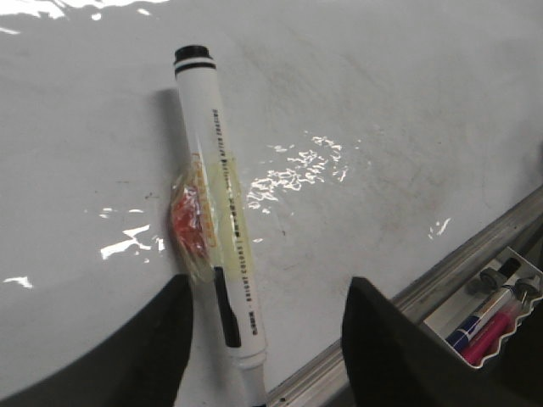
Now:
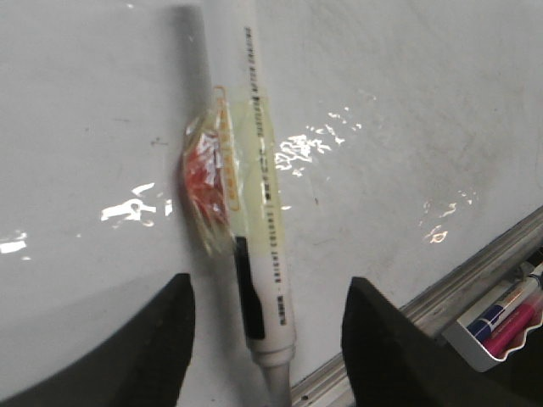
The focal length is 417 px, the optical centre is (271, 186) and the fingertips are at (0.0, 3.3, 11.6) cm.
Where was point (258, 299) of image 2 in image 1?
[234, 315]
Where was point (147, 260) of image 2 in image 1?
[145, 289]
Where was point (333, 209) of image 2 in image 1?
[299, 238]
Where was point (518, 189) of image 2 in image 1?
[468, 209]
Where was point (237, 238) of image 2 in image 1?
[215, 268]
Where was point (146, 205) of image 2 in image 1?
[143, 245]
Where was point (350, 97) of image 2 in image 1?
[307, 145]
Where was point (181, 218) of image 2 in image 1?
[172, 255]
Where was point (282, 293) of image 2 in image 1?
[252, 310]
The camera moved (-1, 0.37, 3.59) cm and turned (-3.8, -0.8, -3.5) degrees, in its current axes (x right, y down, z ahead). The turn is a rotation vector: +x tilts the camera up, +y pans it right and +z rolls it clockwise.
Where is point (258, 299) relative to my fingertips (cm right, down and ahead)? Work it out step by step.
Match in image 1: (234, 315)
Lens distortion: small
With the camera's turn undone = (234, 315) rotated by (3.8, 0.8, 3.5) degrees = (234, 283)
Disparity in x = 234 - 258 = -24 px
Pixels from centre = 234 - 271 = -37 px
Depth = (focal length * move right - pixels from centre * move ahead) / disparity = (417 * (-1) - (-37) * 3.59) / (-24) = (-417 - (-132.83)) / (-24) = -284.17 / (-24) = 11.8 cm
Right of the camera = (x - centre x) * depth / focal length = (258 - 271) * 11.8 / 417 = -0.4 cm
Down from the camera = (y - centre y) * depth / focal length = (299 - 186) * 11.8 / 417 = 3.2 cm
From the fingertips = (right, down, depth) - fingertips = (-0.4, 3.2, 11.8) - (0.0, 3.3, 11.6) = (-0.4, -0.1, 0.2) cm
Between the fingers? yes
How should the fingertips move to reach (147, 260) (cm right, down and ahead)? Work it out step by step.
Match in image 1: (145, 289)
Lens distortion: small
With the camera's turn undone = (145, 289) rotated by (3.8, 0.8, 3.5) degrees = (148, 252)
Disparity in y = 252 - 260 = -8 px, too small to triangulate
Depth by eye ~ 12.3 cm
Right of the camera = (x - centre x) * depth / focal length = (147 - 271) * 12.3 / 417 = -3.7 cm
Down from the camera = (y - centre y) * depth / focal length = (260 - 186) * 12.3 / 417 = 2.2 cm
From the fingertips = (right, down, depth) - fingertips = (-3.7, 2.2, 12.3) - (0.0, 3.3, 11.6) = (-3.7, -1.1, 0.7) cm
Between the fingers? maybe
